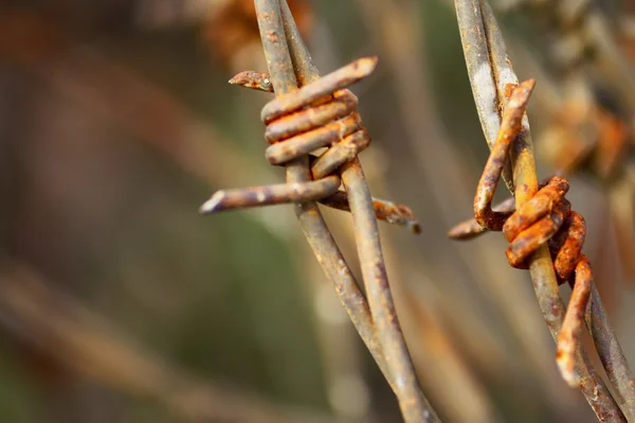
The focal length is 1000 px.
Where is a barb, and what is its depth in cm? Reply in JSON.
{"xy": [310, 138], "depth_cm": 10.5}
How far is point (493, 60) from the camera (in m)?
0.112
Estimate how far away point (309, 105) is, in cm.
10.5
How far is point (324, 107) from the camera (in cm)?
10.5
